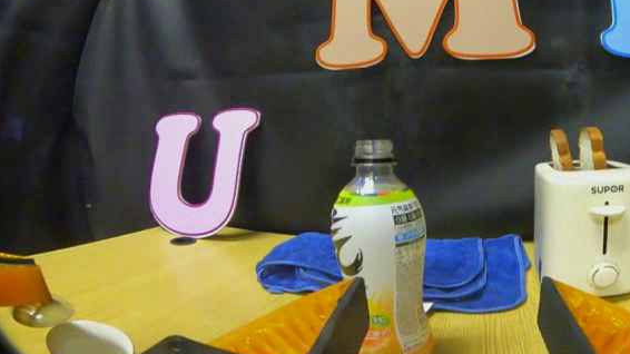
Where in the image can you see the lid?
(43, 313)

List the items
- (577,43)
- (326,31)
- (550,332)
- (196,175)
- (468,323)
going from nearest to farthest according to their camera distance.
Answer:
(550,332), (468,323), (577,43), (326,31), (196,175)

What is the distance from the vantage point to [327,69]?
1.977 feet

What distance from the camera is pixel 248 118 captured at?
694 millimetres

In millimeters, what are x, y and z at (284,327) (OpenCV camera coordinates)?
(-16, 60, 118)

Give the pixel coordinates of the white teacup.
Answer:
(89, 347)

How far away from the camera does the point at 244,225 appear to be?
0.76 metres

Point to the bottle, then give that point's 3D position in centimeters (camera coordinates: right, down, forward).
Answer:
(381, 262), at (4.0, 6.4, 22.8)

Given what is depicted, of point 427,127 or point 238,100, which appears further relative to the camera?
point 238,100

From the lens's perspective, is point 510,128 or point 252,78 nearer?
point 510,128

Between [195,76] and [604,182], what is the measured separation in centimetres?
77.0

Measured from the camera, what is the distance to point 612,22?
1.282 feet

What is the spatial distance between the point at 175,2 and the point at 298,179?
566mm

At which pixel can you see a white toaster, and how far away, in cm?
(592, 225), 27.8 cm

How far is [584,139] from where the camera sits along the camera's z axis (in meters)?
0.36

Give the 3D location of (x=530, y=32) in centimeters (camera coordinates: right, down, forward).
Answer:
(33.5, -26.9, 45.4)

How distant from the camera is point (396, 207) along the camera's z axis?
22.6 cm

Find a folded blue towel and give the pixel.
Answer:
(440, 265)

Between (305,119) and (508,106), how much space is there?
1.174ft

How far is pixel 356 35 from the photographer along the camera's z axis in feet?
1.83

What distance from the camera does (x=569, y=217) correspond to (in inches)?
11.57

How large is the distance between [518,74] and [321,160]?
386mm
